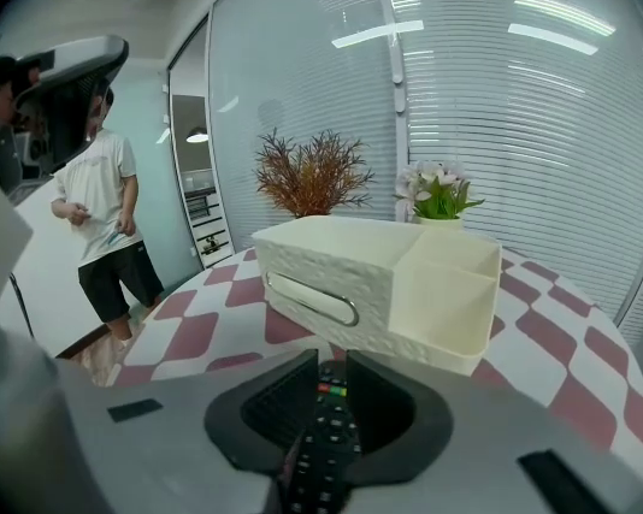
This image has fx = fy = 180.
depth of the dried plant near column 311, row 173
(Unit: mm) 343 mm
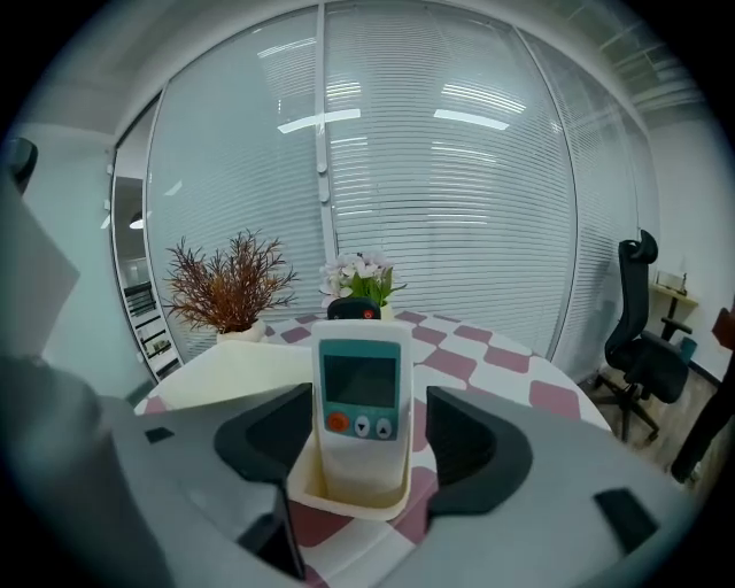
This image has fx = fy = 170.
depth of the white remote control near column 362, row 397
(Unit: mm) 80 mm
